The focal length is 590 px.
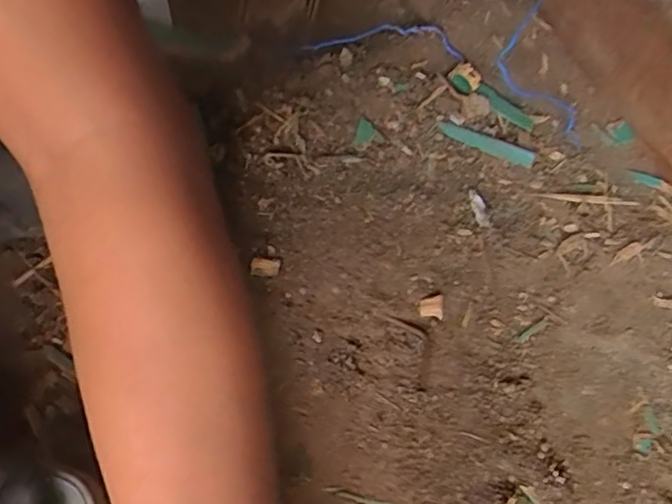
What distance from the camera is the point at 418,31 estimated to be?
50.9 centimetres

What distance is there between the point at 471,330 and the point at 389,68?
22.5 centimetres

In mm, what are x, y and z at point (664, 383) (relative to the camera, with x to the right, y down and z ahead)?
(209, 83, 375)

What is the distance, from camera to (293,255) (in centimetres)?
43.7

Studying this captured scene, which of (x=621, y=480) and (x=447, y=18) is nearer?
(x=621, y=480)

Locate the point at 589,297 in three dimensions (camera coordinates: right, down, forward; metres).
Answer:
(0.173, 0.031, 0.403)

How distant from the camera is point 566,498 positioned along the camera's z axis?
13.61 inches

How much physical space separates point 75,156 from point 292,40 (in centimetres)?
37.8

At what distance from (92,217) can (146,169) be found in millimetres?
22

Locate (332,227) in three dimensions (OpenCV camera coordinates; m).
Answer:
(-0.003, -0.019, 0.451)

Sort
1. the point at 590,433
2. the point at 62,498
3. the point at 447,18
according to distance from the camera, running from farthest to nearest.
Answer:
the point at 447,18 → the point at 590,433 → the point at 62,498

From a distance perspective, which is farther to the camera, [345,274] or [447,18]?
[447,18]

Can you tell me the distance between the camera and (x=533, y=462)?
35.3 centimetres

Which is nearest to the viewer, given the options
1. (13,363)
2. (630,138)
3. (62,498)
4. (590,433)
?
(62,498)

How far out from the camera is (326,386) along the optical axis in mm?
384

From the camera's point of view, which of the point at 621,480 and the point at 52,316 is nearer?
the point at 621,480

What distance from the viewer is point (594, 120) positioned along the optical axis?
491 millimetres

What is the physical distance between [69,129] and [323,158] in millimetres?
305

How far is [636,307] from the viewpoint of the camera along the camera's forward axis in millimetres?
399

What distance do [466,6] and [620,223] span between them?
0.252 meters

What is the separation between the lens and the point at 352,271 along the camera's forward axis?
42.6cm

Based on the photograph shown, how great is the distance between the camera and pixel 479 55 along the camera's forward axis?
0.511 metres

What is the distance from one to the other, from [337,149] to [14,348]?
0.916ft
